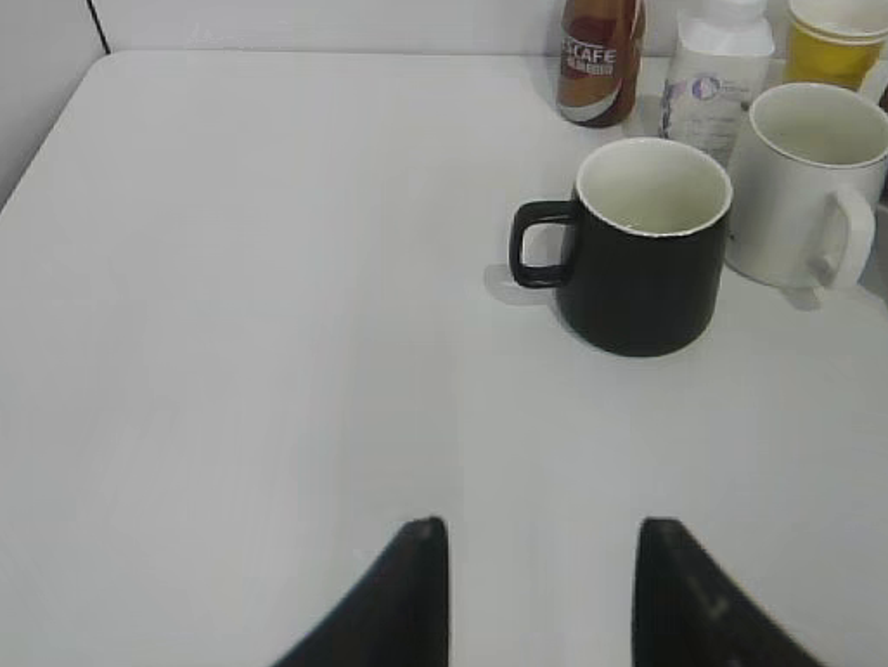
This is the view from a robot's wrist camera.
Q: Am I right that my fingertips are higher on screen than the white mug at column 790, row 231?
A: no
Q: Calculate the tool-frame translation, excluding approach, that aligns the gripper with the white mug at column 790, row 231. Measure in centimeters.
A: right by 14.5, down by 3.4
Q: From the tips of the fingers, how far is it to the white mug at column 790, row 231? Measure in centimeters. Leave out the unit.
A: 39.6
